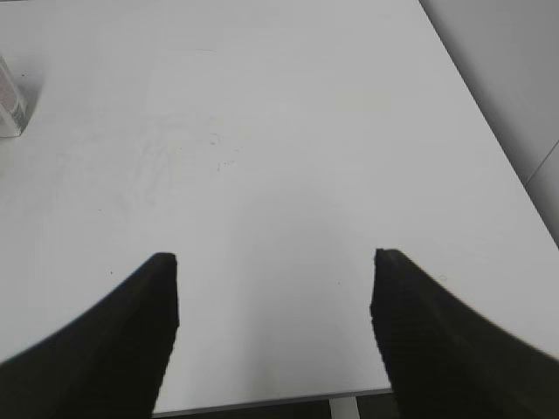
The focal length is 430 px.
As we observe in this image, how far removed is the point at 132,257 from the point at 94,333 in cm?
32.9

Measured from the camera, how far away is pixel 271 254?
0.392m

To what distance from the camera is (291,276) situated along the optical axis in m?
0.379

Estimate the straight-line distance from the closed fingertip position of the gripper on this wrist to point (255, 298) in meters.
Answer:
0.255

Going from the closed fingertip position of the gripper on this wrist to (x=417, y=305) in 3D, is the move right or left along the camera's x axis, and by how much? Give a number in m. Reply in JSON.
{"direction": "right", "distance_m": 0.029}

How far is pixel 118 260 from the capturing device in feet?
1.271

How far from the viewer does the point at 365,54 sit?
577 millimetres

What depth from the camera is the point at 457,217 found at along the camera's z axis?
1.372 ft

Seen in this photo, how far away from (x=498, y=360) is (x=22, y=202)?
1.509ft

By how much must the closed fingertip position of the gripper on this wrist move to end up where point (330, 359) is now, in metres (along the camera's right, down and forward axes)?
(0.040, 0.104, 0.216)

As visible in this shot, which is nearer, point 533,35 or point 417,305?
point 417,305

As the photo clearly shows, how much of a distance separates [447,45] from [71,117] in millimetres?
529

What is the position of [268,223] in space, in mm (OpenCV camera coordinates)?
(-12, 28, 413)

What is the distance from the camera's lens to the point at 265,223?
16.27 inches

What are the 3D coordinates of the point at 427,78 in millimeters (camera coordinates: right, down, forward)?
(185, -145, 546)

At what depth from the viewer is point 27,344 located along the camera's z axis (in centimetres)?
34.2

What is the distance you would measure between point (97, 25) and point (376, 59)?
1.292ft

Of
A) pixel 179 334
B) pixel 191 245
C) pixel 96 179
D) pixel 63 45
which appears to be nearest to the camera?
pixel 179 334

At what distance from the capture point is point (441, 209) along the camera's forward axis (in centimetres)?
42.4

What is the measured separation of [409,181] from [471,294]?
0.422 ft

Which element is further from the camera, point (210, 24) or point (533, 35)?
point (210, 24)

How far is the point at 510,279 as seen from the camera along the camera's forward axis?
379mm

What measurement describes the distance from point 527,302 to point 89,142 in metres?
0.459

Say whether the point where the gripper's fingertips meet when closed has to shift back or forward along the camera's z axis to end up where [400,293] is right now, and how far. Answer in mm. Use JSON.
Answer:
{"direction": "back", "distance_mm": 23}

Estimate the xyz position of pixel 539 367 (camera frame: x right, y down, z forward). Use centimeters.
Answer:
(4.0, 2.7, 6.7)

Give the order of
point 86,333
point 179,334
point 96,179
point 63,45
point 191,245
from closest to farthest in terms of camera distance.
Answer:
point 86,333, point 179,334, point 191,245, point 96,179, point 63,45

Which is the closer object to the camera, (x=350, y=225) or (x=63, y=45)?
(x=350, y=225)
